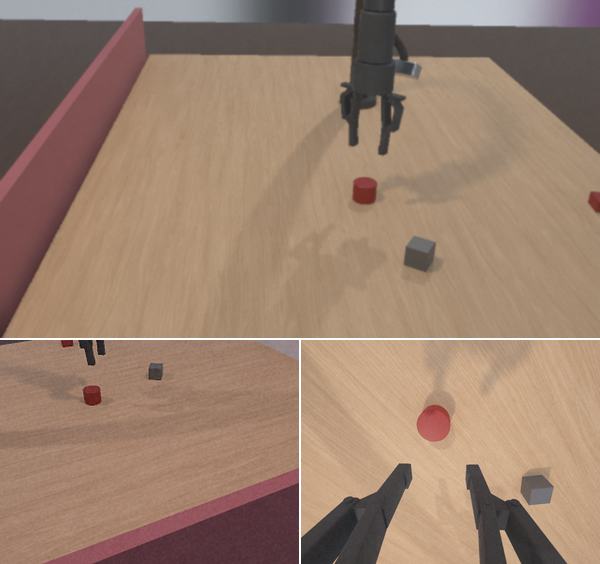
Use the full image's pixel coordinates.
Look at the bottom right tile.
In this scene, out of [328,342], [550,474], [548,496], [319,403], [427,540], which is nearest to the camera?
[328,342]

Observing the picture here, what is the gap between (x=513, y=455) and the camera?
0.242 metres

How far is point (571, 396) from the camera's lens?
0.668 ft

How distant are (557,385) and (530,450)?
0.095 metres

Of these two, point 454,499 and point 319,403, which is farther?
point 454,499

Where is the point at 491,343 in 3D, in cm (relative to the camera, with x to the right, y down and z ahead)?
(4.8, -12.8, 17.6)

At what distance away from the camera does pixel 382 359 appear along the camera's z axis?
0.181 metres

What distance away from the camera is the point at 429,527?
0.314 metres

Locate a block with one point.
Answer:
(536, 489)

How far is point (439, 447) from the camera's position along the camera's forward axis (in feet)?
0.767

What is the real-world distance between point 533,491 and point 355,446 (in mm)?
285

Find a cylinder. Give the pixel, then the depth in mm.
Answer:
(434, 423), 183 mm

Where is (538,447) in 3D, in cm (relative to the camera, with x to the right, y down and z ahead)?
(13.9, -0.6, 23.7)

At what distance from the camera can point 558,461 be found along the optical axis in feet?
0.815

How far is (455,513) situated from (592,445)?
26.0 cm

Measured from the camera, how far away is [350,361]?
18.1cm

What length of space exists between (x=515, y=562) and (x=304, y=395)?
535 mm

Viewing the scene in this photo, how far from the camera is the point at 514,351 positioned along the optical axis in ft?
0.590

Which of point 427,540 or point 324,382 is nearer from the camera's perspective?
point 324,382
